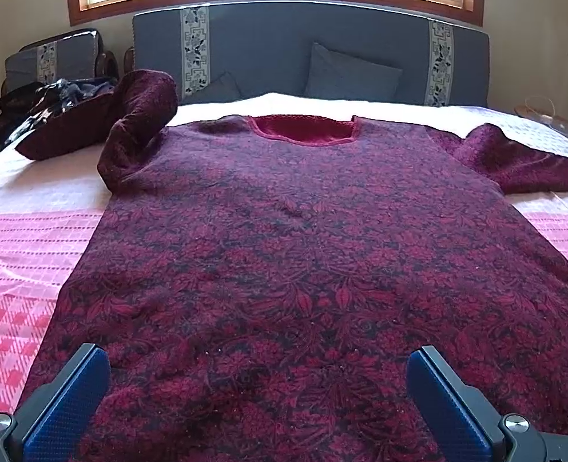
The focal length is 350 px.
Q: Which of the spot at (482, 20) or the spot at (394, 340) is the shorter distance from the camera?
A: the spot at (394, 340)
Q: For this image, determine the depth of the spot at (157, 283).
A: approximately 22.6 cm
Q: How far from the camera would you say the spot at (117, 287) is?
A: approximately 22.3 cm
Q: Distance of the spot at (444, 417) from the lens?
A: approximately 8.1 cm
Q: What's the depth to the spot at (146, 121)?
A: approximately 39.4 cm
Q: distance camera the spot at (369, 338)
A: approximately 18.5 cm
Q: Measure the straight-line distance from the spot at (482, 20) to the spot at (117, 287).
A: approximately 194.1 cm
